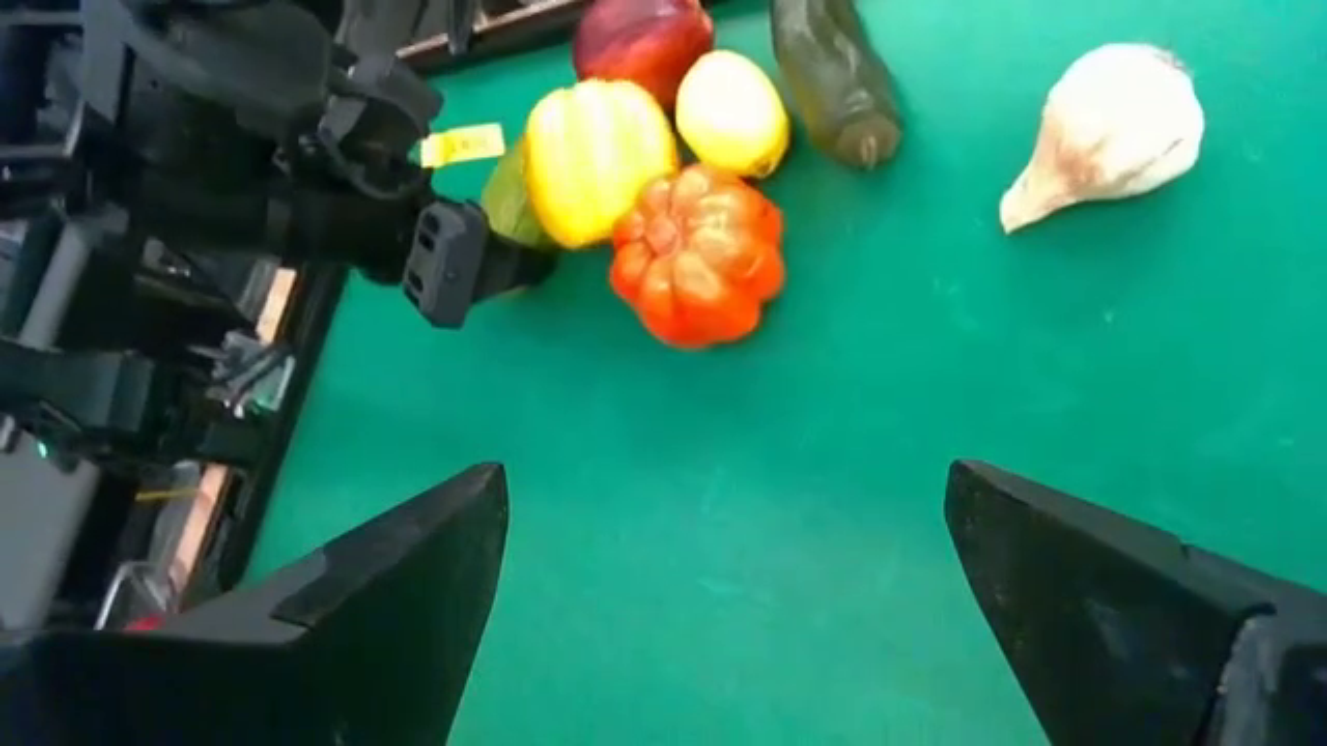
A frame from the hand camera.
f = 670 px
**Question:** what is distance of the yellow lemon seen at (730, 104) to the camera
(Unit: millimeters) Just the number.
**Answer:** 315

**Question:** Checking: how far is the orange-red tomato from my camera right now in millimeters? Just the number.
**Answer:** 285

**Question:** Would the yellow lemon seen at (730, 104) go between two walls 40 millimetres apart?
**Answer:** No.

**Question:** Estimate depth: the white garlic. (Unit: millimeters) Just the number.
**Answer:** 209

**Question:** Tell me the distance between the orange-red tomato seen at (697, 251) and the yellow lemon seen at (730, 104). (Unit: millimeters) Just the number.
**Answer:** 82

